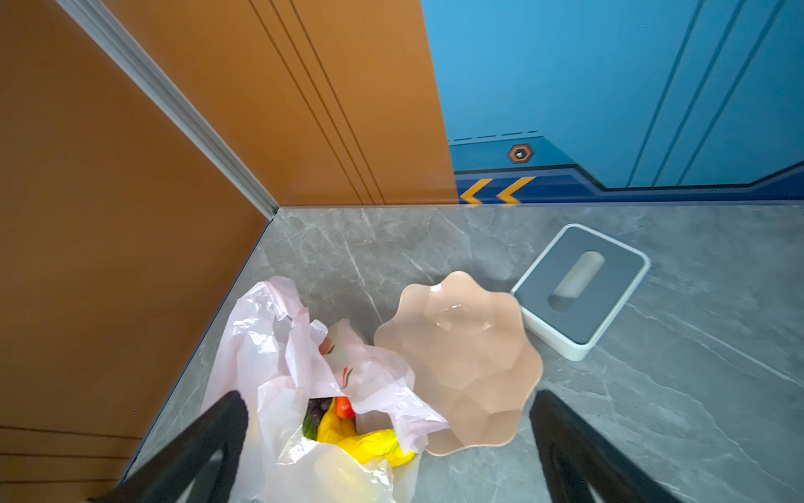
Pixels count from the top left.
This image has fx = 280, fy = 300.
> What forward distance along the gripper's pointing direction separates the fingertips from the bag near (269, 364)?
Roughly 0.186 m.
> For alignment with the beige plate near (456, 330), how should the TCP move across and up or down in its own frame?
Aligning the claw with the beige plate near (456, 330) in the gripper's frame takes 0.111 m to the right and 0.267 m down.
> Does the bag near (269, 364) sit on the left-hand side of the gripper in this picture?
Yes
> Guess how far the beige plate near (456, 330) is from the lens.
Its depth is about 0.509 m.
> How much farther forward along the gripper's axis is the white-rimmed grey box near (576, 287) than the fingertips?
Something like 0.304 m.
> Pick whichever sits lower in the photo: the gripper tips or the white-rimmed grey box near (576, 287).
In the photo, the gripper tips appear lower than the white-rimmed grey box near (576, 287).
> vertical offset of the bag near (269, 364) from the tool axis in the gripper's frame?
The up/down offset of the bag near (269, 364) from the tool axis, in gripper coordinates, is 0.188 m down.
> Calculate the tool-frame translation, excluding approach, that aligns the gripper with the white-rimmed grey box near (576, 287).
The gripper should go 0.281 m to the right and 0.161 m down.
